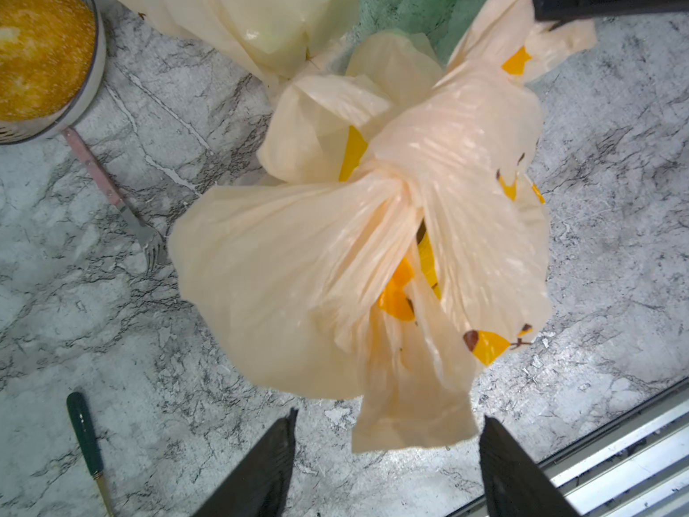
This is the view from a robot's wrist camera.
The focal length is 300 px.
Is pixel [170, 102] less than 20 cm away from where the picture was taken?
nope

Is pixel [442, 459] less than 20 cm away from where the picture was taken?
nope

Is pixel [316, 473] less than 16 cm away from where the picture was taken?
nope

